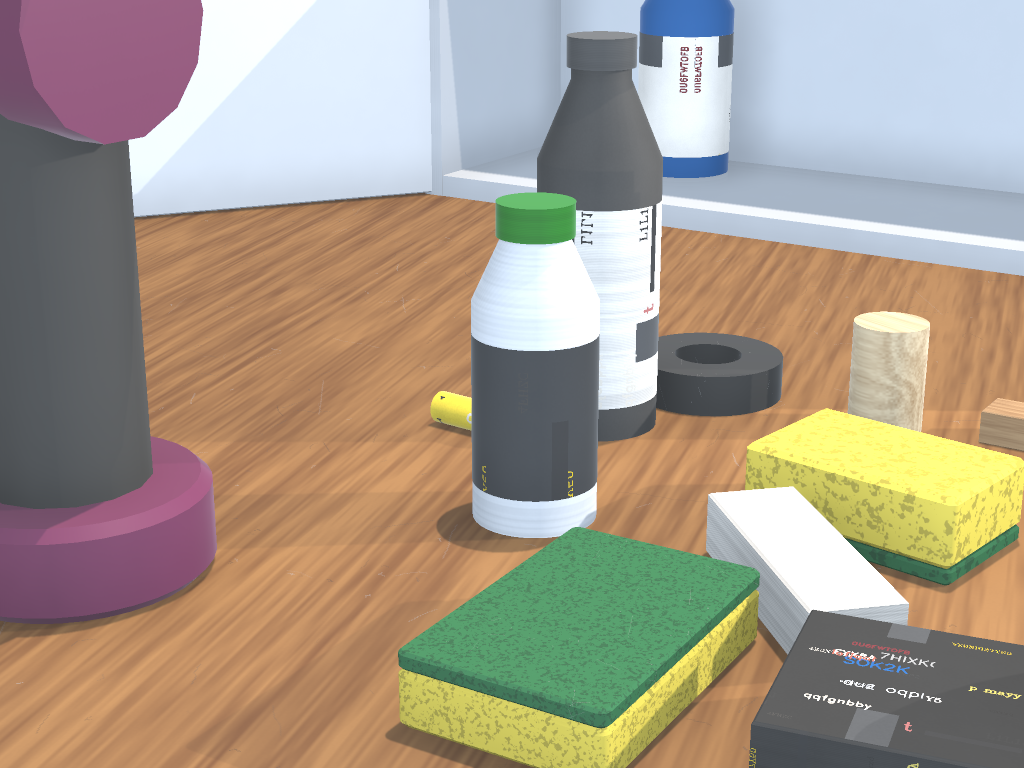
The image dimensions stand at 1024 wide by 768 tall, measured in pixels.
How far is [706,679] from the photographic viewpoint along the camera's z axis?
0.516 metres

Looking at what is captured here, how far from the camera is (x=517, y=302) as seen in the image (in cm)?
60.4

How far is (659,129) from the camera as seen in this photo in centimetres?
120.2

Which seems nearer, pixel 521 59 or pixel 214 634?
pixel 214 634

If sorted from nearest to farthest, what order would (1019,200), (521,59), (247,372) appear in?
(247,372)
(1019,200)
(521,59)

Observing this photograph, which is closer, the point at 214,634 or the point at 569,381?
the point at 214,634

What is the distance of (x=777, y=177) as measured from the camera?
120.9 cm

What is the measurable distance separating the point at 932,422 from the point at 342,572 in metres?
0.299

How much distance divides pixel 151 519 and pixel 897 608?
0.250 meters

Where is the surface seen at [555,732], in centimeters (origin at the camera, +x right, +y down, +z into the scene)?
(1.2, 9.8, 46.6)

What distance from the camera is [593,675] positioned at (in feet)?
1.558

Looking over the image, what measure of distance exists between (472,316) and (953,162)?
25.88 inches

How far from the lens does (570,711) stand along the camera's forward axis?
46.1 centimetres

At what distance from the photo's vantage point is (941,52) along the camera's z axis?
1.160 meters

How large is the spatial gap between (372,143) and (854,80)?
352 millimetres

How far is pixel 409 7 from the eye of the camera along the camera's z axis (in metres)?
1.175

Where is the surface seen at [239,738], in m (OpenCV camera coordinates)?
(-0.081, 0.105, 0.492)
